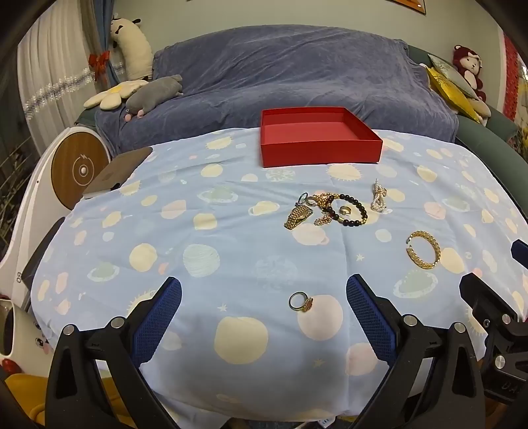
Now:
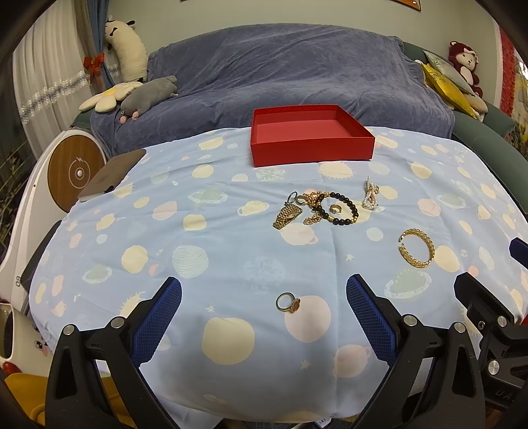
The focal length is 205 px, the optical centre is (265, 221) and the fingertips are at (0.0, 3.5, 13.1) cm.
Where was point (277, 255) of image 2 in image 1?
[289, 255]
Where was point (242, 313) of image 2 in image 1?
[254, 313]
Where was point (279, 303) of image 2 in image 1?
[292, 302]
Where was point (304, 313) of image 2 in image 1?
[317, 312]
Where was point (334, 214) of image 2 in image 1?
[344, 216]
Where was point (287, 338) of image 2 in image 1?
[300, 336]
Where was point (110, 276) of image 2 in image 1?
[117, 274]
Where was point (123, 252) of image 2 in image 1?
[131, 250]
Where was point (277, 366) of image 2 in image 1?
[290, 365]
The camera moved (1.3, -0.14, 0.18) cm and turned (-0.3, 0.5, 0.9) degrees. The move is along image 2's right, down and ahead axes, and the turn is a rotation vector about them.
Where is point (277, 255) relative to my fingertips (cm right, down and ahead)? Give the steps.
In image 1: (289, 255)
Lens distortion: small
With the camera's turn undone = (289, 255) rotated by (0.3, -0.5, -0.9) degrees = (288, 253)
Disparity in x = 288 - 277 = 11 px
Pixels from centre = 288 - 265 = 23 px
Depth = (focal length * move right - pixels from centre * move ahead) / disparity = (205 * 1.3 - 23 * 0.18) / 11 = (266.5 - 4.14) / 11 = 262.36 / 11 = 23.9 cm
Right of the camera = (x - centre x) * depth / focal length = (277 - 265) * 23.9 / 205 = 1.4 cm
Down from the camera = (y - centre y) * depth / focal length = (255 - 221) * 23.9 / 205 = 4.0 cm
From the fingertips = (right, down, depth) - fingertips = (1.4, 4.0, 23.9) - (0.0, 3.5, 13.1) = (1.4, 0.5, 10.8) cm
Between the fingers? no
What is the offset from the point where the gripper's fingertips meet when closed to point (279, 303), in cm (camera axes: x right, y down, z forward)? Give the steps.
In image 1: (292, 302)
Lens distortion: too large to triangulate
Depth by eye: about 19.6 cm
Right of the camera: about 1.5 cm
Down from the camera: about 8.3 cm
From the fingertips = (right, down, depth) - fingertips = (1.5, 8.3, 19.6) - (0.0, 3.5, 13.1) = (1.5, 4.8, 6.5) cm
Between the fingers? no
